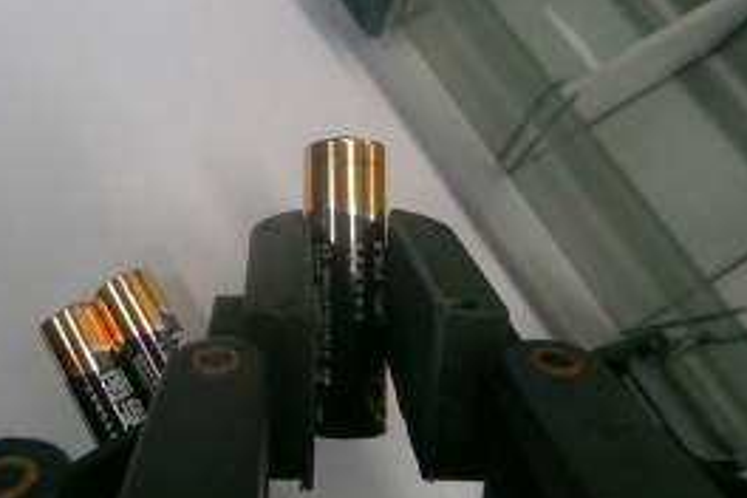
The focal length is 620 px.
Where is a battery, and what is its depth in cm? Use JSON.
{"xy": [343, 159], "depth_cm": 10.6}
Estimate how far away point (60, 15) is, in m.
0.17
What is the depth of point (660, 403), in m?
0.12
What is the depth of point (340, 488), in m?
0.14
